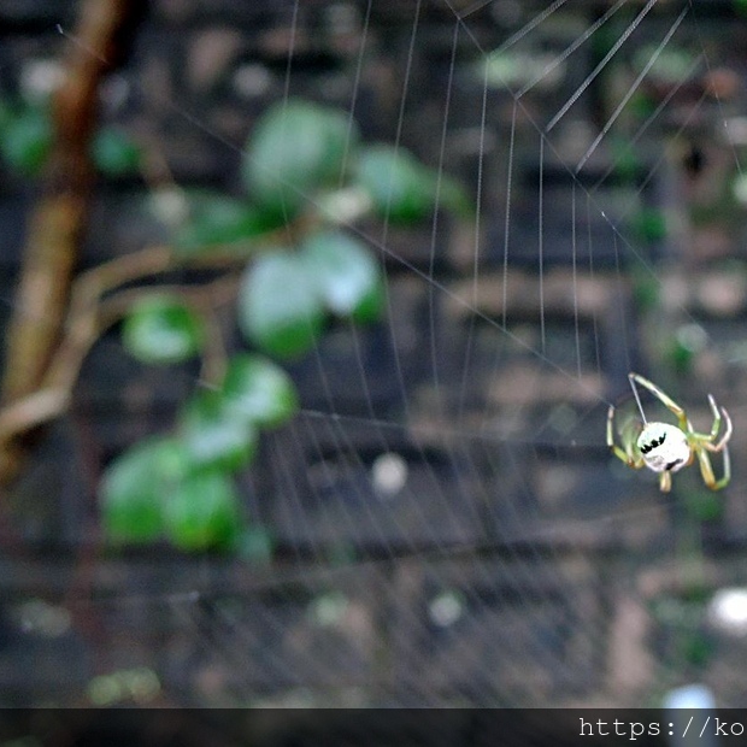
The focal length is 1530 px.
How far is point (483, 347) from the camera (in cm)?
75.3
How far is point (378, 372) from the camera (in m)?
0.753
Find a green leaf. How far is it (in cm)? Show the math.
Pixel: (295, 152)
Edges: (250, 192), (343, 112)
Size in pixels = sqrt((343 - 250)^2 + (192 - 112)^2) = 123 px
Actual size ≈ 5.0 cm
Distance from the camera = focal length * actual size / size in pixels = 1530 * 5.0 / 123 = 62.2 cm
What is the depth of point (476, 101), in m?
0.728
